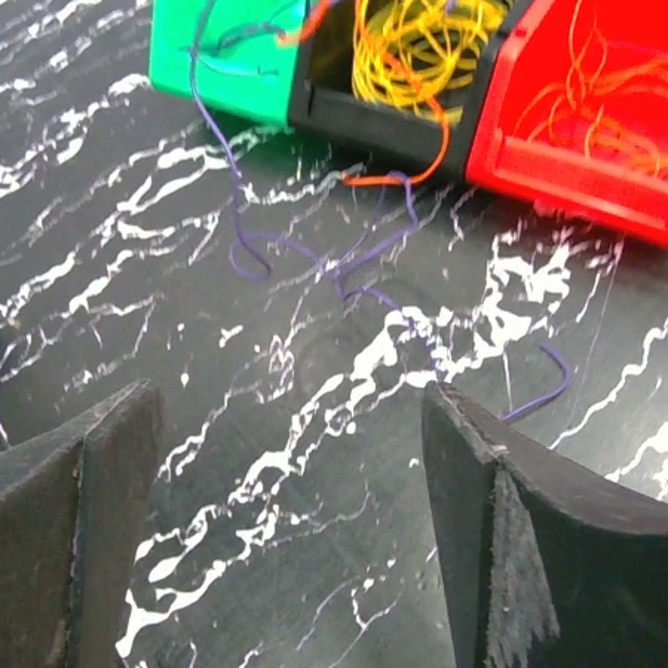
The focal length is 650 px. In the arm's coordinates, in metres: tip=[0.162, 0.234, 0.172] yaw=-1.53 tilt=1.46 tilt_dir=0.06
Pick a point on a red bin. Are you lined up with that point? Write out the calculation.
Red bin: pixel (642, 211)
Spot straight below the gripper: (382, 559)
Gap right in the image ≈ 0.141 m
Gap up in the image ≈ 0.144 m
Image right, in the arm's axes = (cos(yaw), sin(yaw)) = (cos(-1.53), sin(-1.53)) = (0.041, -0.999)
Image up, in the arm's axes = (-sin(yaw), cos(yaw)) = (0.999, 0.041)
Move = gap right × image right + gap up × image up = 0.141 × (0.041, -0.999) + 0.144 × (0.999, 0.041) = (0.150, -0.135) m
Target = tip + move = (0.162, 0.234) + (0.150, -0.135) = (0.312, 0.099) m
Distance to move = √(0.150² + (-0.135)²) = 0.202 m
Lined up (within 0.02 m)? 0.202 ≥ 0.02, so no
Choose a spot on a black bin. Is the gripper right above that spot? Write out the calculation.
Black bin: pixel (359, 109)
Spot straight below the gripper: (382, 559)
Gap right in the image ≈ 0.010 m, after correcting for the viewing angle (in raw pixels, the point is left of the landing spot)
Gap up in the image ≈ 0.242 m
Image right, in the arm's axes = (cos(yaw), sin(yaw)) = (cos(-1.53), sin(-1.53)) = (0.041, -0.999)
Image up, in the arm's axes = (-sin(yaw), cos(yaw)) = (0.999, 0.041)
Move = gap right × image right + gap up × image up = 0.010 × (0.041, -0.999) + 0.242 × (0.999, 0.041) = (0.242, 0.000) m
Target = tip + move = (0.162, 0.234) + (0.242, 0.000) = (0.404, 0.234) m
Distance to move = √(0.242² + 0.000²) = 0.242 m
Lined up (within 0.02 m)? 0.242 ≥ 0.02, so no
